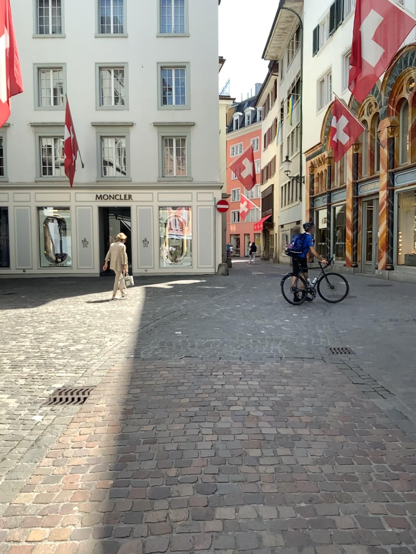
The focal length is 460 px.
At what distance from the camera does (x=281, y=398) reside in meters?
4.09

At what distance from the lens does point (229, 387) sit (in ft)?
14.5

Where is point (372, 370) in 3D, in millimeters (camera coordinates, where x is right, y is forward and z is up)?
(1732, 4902, -1002)

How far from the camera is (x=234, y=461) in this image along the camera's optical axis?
294cm

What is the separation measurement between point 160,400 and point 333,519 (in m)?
2.04

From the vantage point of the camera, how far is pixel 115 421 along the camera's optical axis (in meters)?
3.62

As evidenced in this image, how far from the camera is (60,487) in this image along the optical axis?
268 centimetres

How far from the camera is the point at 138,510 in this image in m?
2.43

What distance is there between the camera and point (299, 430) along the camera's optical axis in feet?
11.2

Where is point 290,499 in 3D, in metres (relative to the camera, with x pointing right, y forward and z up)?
(0.44, 2.51, -1.22)

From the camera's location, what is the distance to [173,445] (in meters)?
3.17

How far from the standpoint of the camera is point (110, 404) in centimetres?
400

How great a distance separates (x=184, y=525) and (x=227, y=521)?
0.22 meters

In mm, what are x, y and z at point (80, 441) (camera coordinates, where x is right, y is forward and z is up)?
(-908, 3273, -1174)
